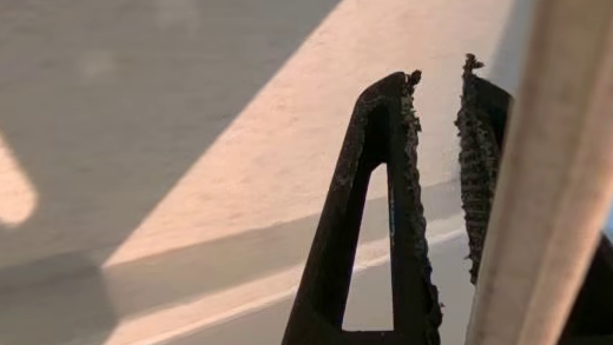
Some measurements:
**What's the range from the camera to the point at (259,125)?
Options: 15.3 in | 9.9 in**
15.3 in

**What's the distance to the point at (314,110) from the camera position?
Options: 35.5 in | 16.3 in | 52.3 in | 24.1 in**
16.3 in

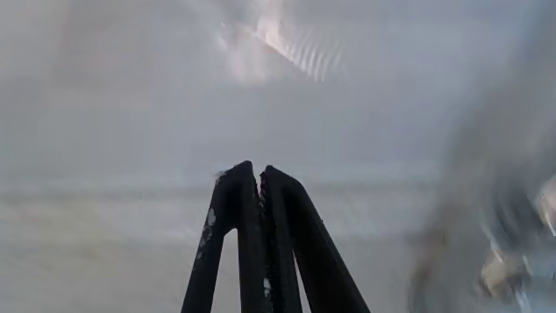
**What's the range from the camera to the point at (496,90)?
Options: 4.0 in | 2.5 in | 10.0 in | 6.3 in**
10.0 in

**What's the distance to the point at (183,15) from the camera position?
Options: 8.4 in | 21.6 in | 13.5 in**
8.4 in

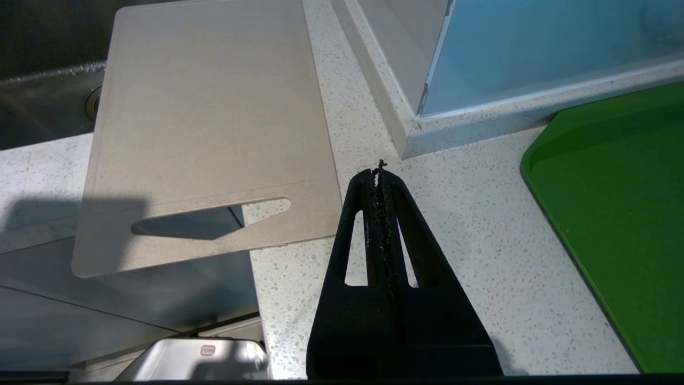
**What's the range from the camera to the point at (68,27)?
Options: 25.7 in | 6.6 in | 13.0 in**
25.7 in

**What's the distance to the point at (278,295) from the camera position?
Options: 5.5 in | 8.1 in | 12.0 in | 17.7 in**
12.0 in

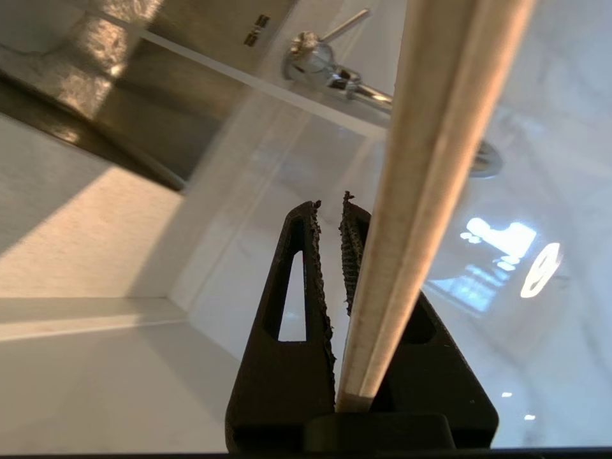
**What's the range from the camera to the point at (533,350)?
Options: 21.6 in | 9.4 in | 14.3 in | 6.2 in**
21.6 in

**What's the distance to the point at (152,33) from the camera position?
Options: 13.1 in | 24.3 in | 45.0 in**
24.3 in

